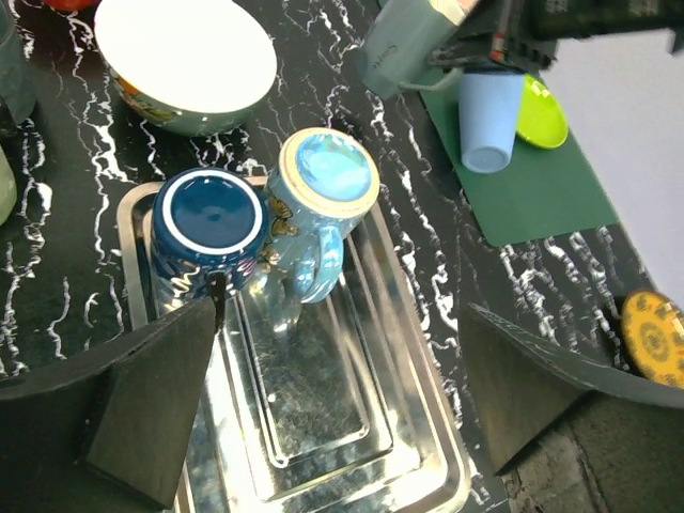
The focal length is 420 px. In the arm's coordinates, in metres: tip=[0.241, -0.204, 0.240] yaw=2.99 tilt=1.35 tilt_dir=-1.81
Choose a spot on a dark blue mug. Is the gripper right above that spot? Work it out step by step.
Dark blue mug: pixel (208, 219)
Spot straight below the gripper: (230, 398)
Error right in the image ~ -0.044 m
Error up in the image ~ 0.111 m
Image right, in the arm's axes = (cos(yaw), sin(yaw)) = (cos(2.99), sin(2.99)) = (-0.989, 0.151)
Image up, in the arm's axes = (-sin(yaw), cos(yaw)) = (-0.151, -0.989)
Move = error right * image right + error up * image up = -0.044 * (-0.989, 0.151) + 0.111 * (-0.151, -0.989) = (0.027, -0.116) m
Target = tip + move = (0.241, -0.204) + (0.027, -0.116) = (0.268, -0.320) m
Distance to move = sqrt(0.027**2 + (-0.116)**2) = 0.119 m
Lined up (within 0.02 m)? 0.119 >= 0.02, so no
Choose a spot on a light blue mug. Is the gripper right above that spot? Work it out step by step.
Light blue mug: pixel (332, 176)
Spot straight below the gripper: (230, 398)
Error right in the image ~ 0.038 m
Error up in the image ~ 0.151 m
Image right, in the arm's axes = (cos(yaw), sin(yaw)) = (cos(2.99), sin(2.99)) = (-0.989, 0.151)
Image up, in the arm's axes = (-sin(yaw), cos(yaw)) = (-0.151, -0.989)
Move = error right * image right + error up * image up = 0.038 * (-0.989, 0.151) + 0.151 * (-0.151, -0.989) = (-0.060, -0.144) m
Target = tip + move = (0.241, -0.204) + (-0.060, -0.144) = (0.181, -0.348) m
Distance to move = sqrt((-0.060)**2 + (-0.144)**2) = 0.156 m
Lined up (within 0.02 m)? 0.156 >= 0.02, so no
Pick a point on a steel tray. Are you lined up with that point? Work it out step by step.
Steel tray: pixel (454, 470)
Spot straight below the gripper: (230, 398)
Error right in the image ~ 0.209 m
Error up in the image ~ -0.050 m
Image right, in the arm's axes = (cos(yaw), sin(yaw)) = (cos(2.99), sin(2.99)) = (-0.989, 0.151)
Image up, in the arm's axes = (-sin(yaw), cos(yaw)) = (-0.151, -0.989)
Move = error right * image right + error up * image up = 0.209 * (-0.989, 0.151) + (-0.050) * (-0.151, -0.989) = (-0.199, 0.081) m
Target = tip + move = (0.241, -0.204) + (-0.199, 0.081) = (0.042, -0.123) m
Distance to move = sqrt((-0.199)**2 + 0.081**2) = 0.215 m
Lined up (within 0.02 m)? 0.215 >= 0.02, so no
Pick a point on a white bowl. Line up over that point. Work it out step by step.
White bowl: pixel (183, 55)
Spot straight below the gripper: (230, 398)
Error right in the image ~ -0.092 m
Error up in the image ~ 0.281 m
Image right, in the arm's axes = (cos(yaw), sin(yaw)) = (cos(2.99), sin(2.99)) = (-0.989, 0.151)
Image up, in the arm's axes = (-sin(yaw), cos(yaw)) = (-0.151, -0.989)
Move = error right * image right + error up * image up = -0.092 * (-0.989, 0.151) + 0.281 * (-0.151, -0.989) = (0.049, -0.292) m
Target = tip + move = (0.241, -0.204) + (0.049, -0.292) = (0.290, -0.496) m
Distance to move = sqrt(0.049**2 + (-0.292)**2) = 0.296 m
Already lined up (within 0.02 m)? 0.296 >= 0.02, so no
